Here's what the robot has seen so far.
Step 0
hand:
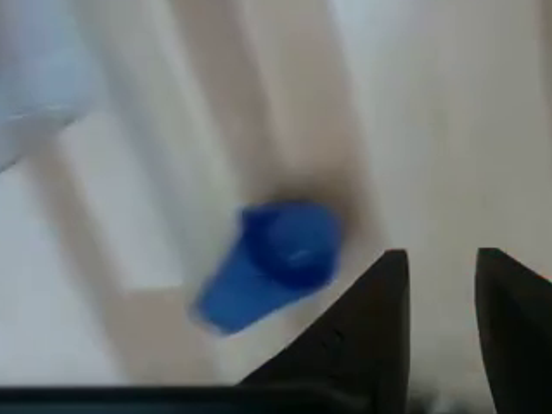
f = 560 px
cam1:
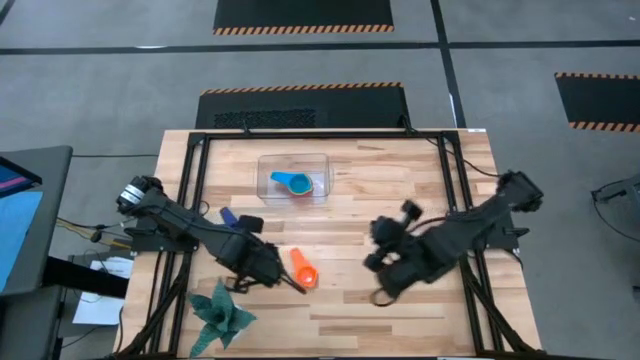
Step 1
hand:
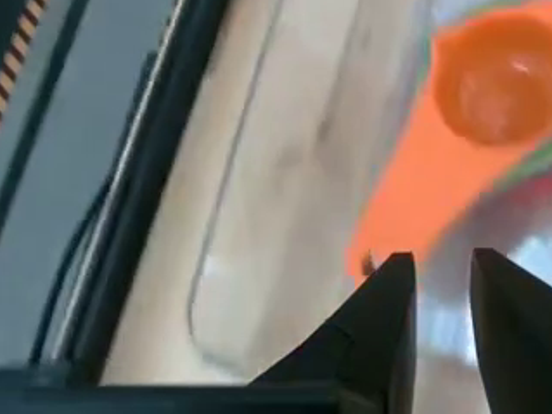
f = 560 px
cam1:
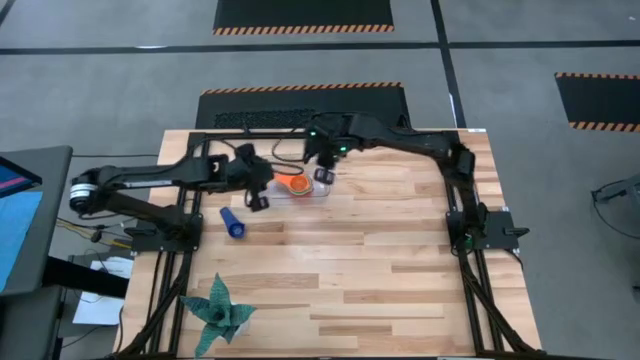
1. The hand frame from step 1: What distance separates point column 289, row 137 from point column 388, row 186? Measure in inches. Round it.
It comes to 5 inches.
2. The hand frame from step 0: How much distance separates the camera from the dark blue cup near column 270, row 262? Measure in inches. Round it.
12 inches from the camera.
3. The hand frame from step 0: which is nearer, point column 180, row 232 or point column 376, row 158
Should be point column 376, row 158.
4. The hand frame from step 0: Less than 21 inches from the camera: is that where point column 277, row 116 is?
yep
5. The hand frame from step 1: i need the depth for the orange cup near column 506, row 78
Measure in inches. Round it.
Looks like 8 inches.
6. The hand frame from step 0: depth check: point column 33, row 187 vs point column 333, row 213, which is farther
That's point column 33, row 187.
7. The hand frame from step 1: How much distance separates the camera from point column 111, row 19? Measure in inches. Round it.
Close to 71 inches.
